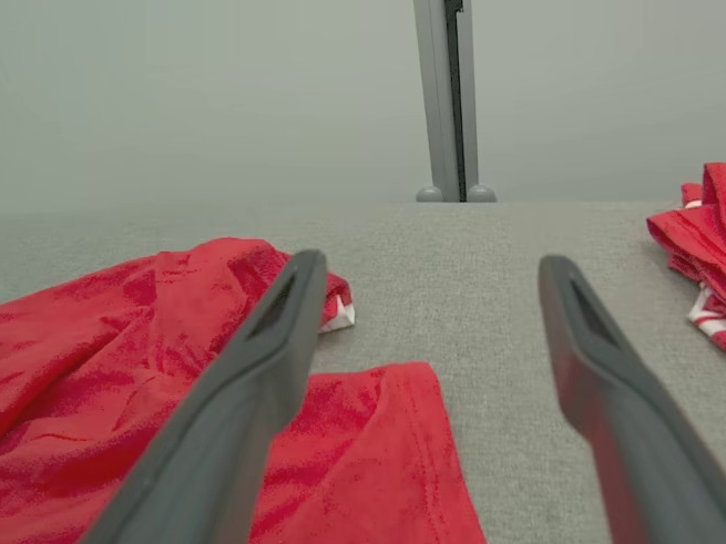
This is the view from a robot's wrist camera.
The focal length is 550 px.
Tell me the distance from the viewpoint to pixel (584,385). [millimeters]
About 79 mm from the camera.
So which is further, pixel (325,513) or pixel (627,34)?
Pixel (627,34), I'd say.
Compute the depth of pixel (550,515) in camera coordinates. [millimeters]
I'd estimate 199 mm.
